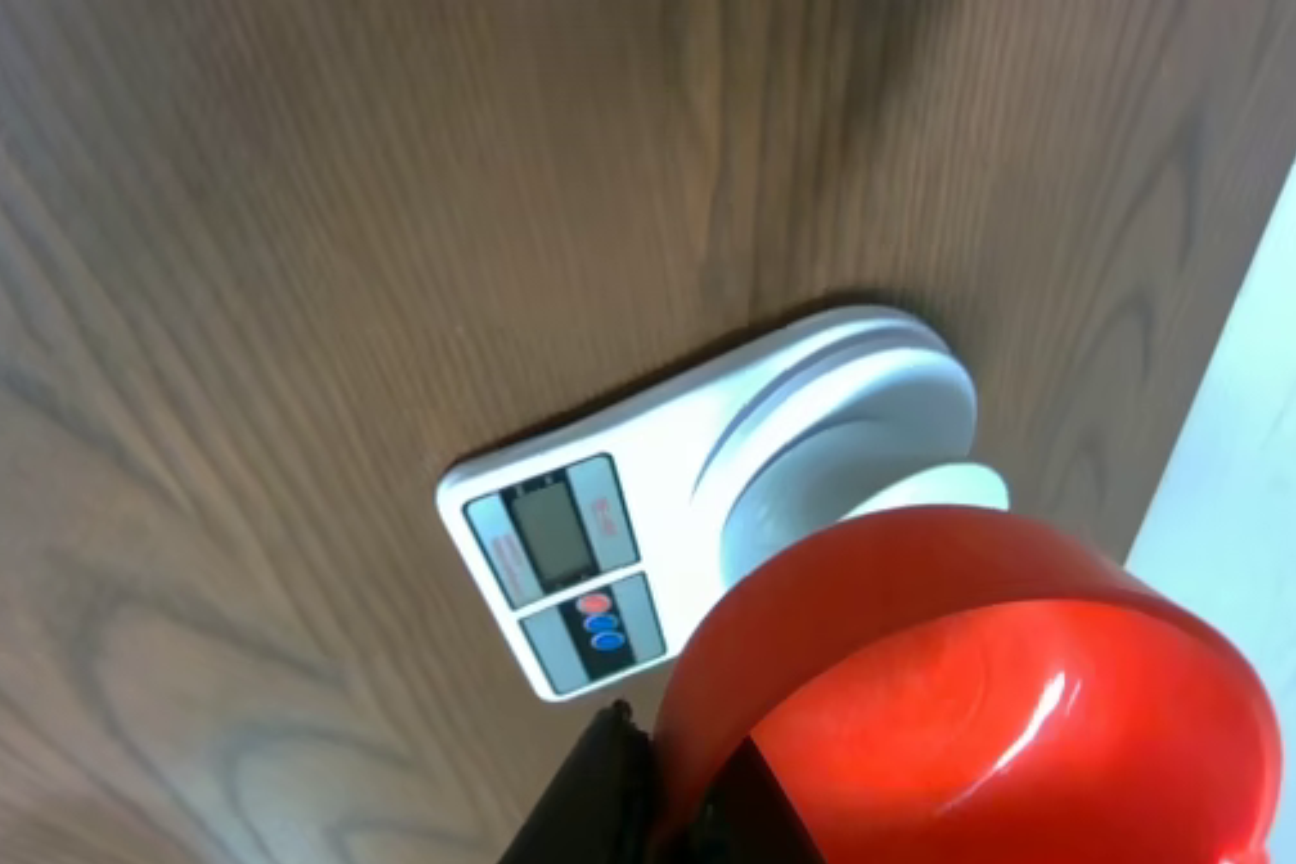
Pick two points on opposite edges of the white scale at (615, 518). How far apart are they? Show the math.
Real span: about 21.4 cm
Opposite edges: (483, 595), (974, 388)
Span in pixels = sqrt((974 - 483)^2 + (595 - 388)^2) = 533 px
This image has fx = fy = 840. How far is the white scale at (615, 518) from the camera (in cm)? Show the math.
Distance = focal length * real span / span in pixels = 840 * 21.4 / 533 = 33.7 cm
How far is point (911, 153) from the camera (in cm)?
30.2
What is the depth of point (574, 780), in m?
0.076
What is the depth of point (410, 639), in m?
0.336
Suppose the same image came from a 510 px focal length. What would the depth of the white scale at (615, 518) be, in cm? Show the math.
Distance = focal length * real span / span in pixels = 510 * 21.4 / 533 = 20.5 cm
